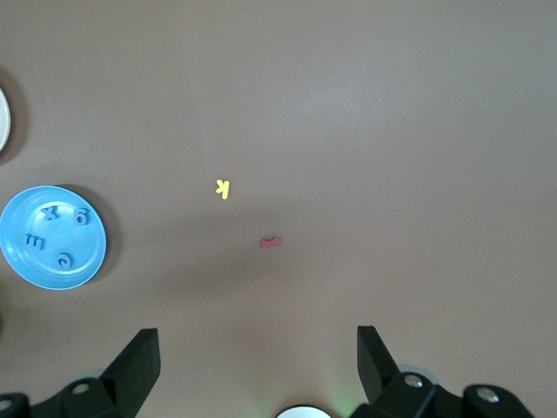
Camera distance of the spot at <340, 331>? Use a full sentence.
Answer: Along the camera's viewing axis, the spot at <340, 331> is 66.7 cm out.
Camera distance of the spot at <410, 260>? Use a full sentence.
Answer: Along the camera's viewing axis, the spot at <410, 260> is 63.8 cm out.
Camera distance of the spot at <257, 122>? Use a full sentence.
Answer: Along the camera's viewing axis, the spot at <257, 122> is 59.7 cm out.
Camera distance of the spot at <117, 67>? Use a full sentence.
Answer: Along the camera's viewing axis, the spot at <117, 67> is 58.4 cm out.
